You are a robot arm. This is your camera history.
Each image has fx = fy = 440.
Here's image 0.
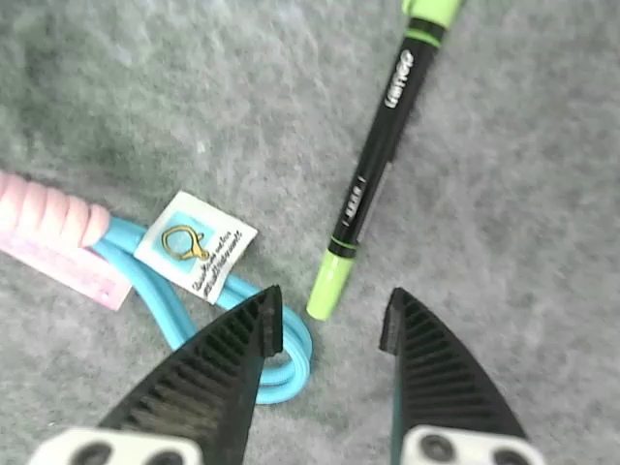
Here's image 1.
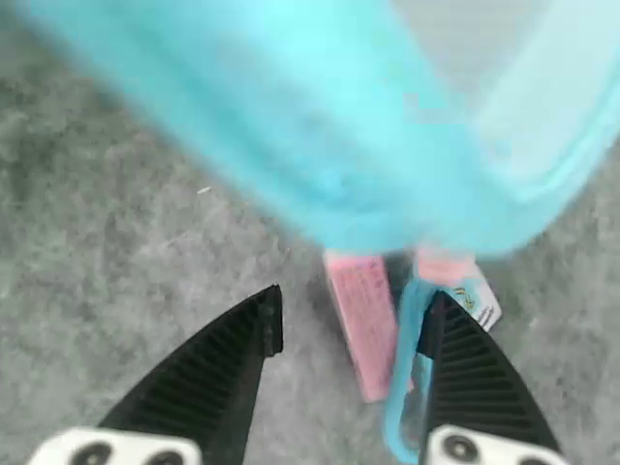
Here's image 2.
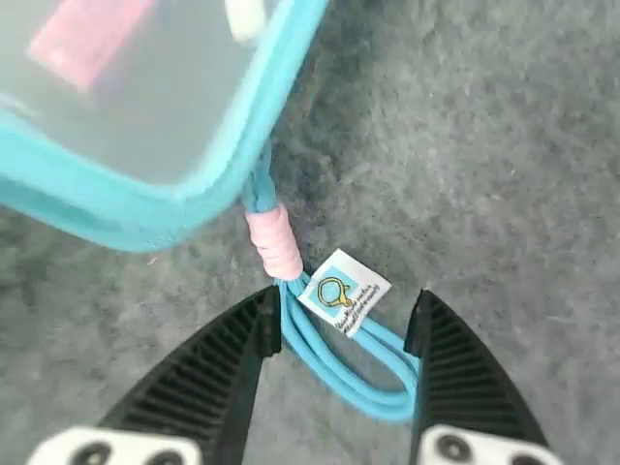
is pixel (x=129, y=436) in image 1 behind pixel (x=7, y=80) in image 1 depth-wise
No

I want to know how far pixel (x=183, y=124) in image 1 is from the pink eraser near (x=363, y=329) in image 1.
8.2 cm

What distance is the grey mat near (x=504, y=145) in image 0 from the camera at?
15.0 cm

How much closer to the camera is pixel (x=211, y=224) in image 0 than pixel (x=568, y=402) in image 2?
5.5 cm

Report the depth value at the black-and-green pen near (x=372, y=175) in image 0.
14.3 cm

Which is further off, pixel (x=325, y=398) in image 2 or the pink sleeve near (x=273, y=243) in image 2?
Pixel (x=325, y=398) in image 2

